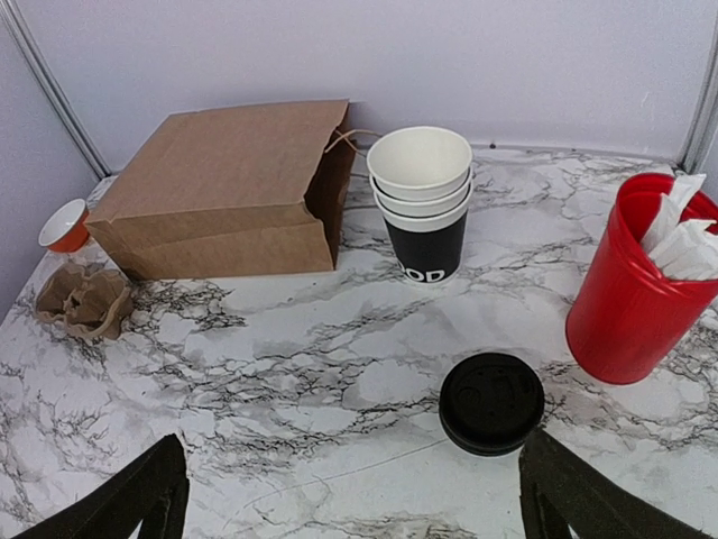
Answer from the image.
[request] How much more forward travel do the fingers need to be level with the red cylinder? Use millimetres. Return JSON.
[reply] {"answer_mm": 121}
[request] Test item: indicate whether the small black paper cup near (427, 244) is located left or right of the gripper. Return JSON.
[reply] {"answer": "right"}
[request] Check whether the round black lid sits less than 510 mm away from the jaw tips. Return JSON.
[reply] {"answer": true}
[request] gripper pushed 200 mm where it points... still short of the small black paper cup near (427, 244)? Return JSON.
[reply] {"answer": true}
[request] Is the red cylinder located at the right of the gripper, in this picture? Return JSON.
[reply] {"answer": true}
